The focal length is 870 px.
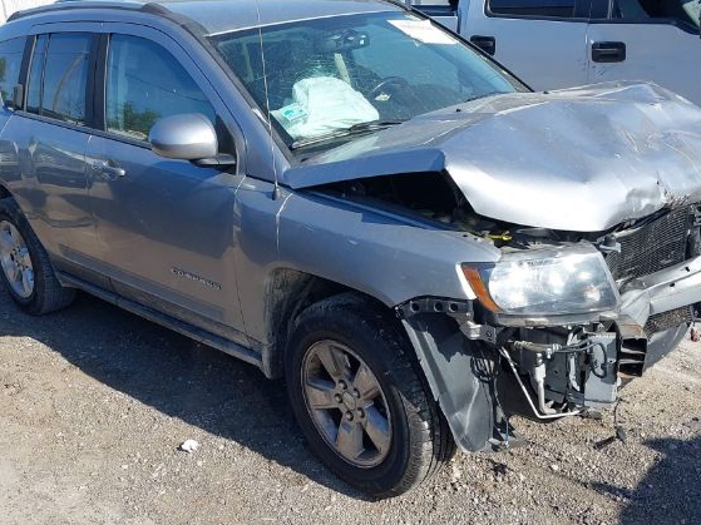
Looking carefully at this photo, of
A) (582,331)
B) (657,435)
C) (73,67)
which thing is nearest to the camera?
(582,331)

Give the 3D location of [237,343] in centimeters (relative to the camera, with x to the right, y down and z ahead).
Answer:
(-51, 37, 395)

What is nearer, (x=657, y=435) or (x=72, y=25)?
(x=657, y=435)

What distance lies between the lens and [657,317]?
331 cm

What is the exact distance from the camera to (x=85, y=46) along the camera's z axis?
15.2 ft

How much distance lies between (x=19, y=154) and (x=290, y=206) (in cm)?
248

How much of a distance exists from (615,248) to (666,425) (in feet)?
3.71

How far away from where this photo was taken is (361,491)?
351 cm

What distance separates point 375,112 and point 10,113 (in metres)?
2.65

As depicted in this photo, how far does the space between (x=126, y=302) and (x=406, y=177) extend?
205cm

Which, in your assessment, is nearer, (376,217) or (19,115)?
(376,217)

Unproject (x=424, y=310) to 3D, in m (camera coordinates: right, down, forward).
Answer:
(0.25, 0.16, 2.99)

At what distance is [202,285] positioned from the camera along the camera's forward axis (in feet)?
13.0

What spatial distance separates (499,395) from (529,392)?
0.35 ft

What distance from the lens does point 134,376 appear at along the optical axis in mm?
4753

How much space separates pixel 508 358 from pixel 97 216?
2.46 meters

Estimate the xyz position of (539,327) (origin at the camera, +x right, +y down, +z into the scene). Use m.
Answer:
(0.63, 0.22, 2.93)

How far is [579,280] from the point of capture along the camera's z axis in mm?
2960

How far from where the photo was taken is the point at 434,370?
3.04 m

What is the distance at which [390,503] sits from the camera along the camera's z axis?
3.48 metres

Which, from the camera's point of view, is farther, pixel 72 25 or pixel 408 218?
pixel 72 25

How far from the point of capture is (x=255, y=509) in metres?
3.52

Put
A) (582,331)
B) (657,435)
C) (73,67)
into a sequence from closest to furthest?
(582,331)
(657,435)
(73,67)
